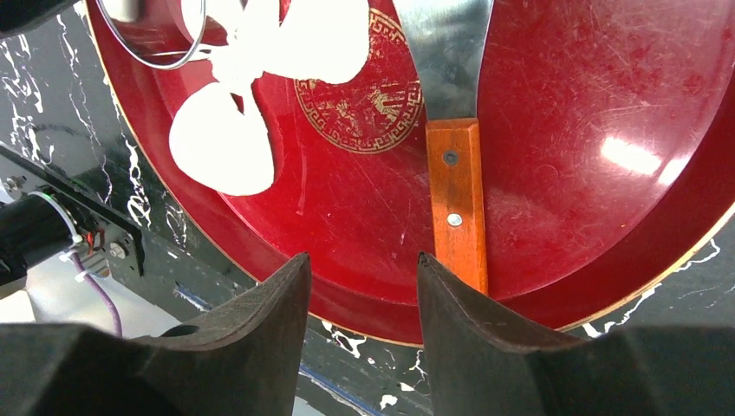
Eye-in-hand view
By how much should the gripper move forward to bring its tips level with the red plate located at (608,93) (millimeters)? 41 millimeters
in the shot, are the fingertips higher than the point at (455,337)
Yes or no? yes
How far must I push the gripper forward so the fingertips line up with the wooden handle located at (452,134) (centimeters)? 4.3 centimeters
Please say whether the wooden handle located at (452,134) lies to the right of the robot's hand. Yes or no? yes
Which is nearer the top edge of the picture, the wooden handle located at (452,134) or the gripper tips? the wooden handle located at (452,134)
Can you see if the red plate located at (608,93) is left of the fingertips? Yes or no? no
